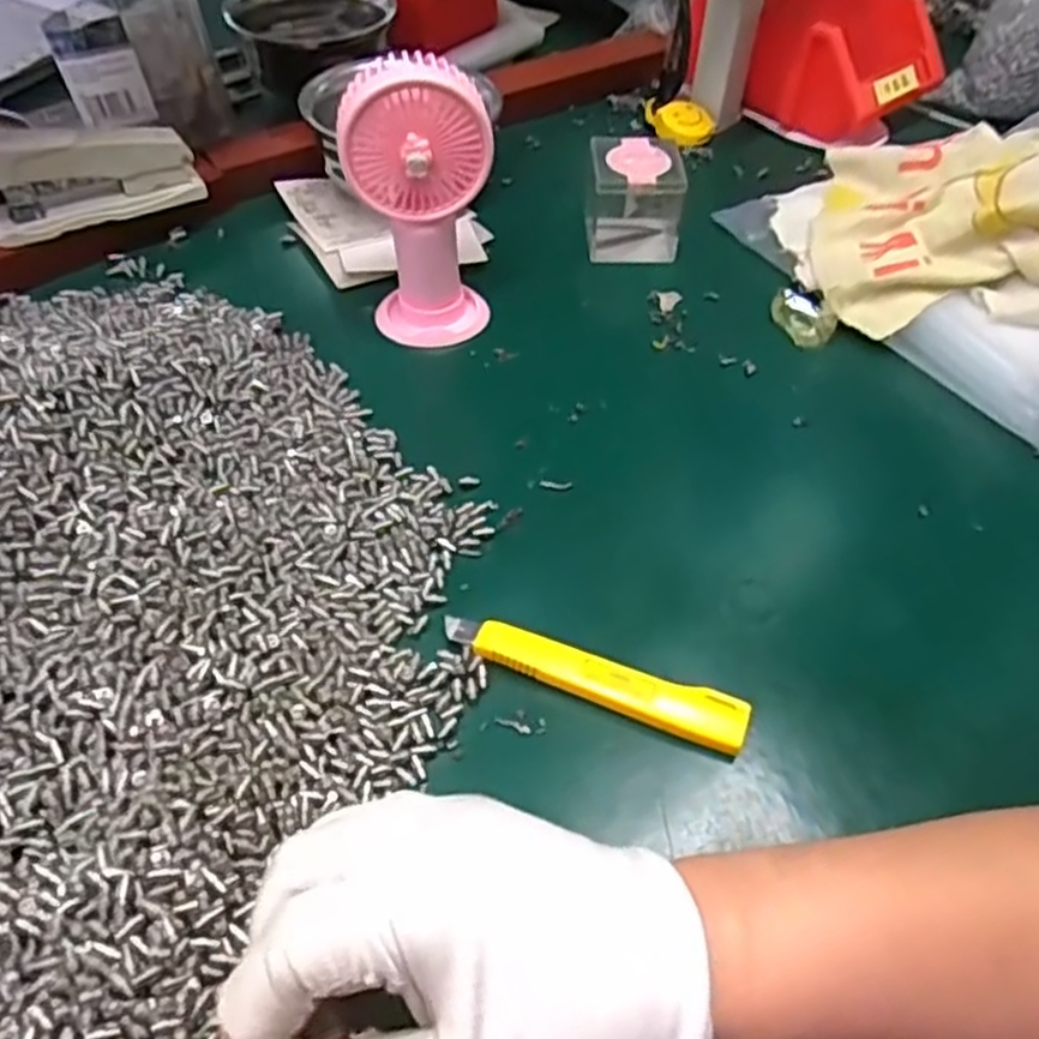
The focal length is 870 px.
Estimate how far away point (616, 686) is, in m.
0.349
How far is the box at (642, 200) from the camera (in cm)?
56.2
